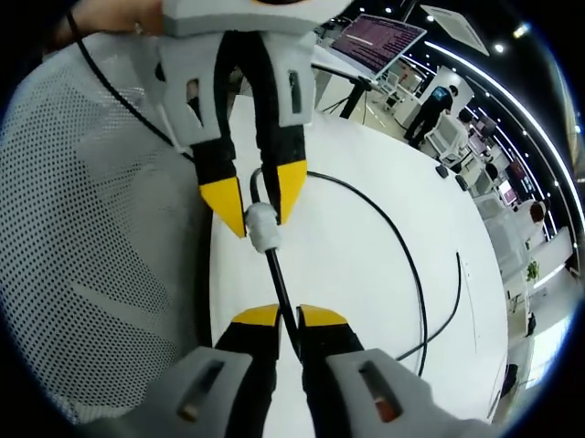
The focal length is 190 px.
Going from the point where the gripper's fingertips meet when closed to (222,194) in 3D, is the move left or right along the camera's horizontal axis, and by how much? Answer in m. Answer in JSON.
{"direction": "left", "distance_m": 0.042}

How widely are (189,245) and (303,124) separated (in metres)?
0.177

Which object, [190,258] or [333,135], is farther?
[333,135]

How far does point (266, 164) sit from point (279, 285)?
0.074m

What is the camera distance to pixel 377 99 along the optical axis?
12.548 feet

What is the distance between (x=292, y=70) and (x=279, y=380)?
0.255 meters

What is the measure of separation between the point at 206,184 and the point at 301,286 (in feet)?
0.529

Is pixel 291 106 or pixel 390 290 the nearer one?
pixel 291 106

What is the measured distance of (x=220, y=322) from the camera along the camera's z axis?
163 mm

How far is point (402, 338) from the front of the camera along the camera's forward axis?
21.0 cm

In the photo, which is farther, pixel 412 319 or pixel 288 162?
pixel 412 319

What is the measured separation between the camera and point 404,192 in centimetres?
39.6

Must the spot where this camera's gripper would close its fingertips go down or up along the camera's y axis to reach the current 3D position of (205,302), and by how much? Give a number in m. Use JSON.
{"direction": "down", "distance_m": 0.028}

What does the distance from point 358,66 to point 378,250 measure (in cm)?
52.0

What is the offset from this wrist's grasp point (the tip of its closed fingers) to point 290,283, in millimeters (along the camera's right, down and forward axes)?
(-7, 8, 83)

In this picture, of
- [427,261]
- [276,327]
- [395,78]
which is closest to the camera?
[276,327]

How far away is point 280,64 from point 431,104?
12.934 ft

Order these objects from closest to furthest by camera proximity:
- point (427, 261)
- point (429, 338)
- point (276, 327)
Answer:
1. point (276, 327)
2. point (429, 338)
3. point (427, 261)

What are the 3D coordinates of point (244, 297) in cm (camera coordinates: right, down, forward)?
(-5.0, 7.9, 18.5)

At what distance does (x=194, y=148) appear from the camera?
0.080 m

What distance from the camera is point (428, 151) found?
2221 millimetres

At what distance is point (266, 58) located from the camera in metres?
0.074

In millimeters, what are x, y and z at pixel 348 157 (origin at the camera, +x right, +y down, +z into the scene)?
(118, -136, 382)

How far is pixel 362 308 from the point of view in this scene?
0.219m

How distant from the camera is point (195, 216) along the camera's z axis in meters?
0.216

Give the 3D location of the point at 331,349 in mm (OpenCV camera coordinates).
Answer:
(15, 52, 64)

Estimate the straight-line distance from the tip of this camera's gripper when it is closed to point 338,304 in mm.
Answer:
109
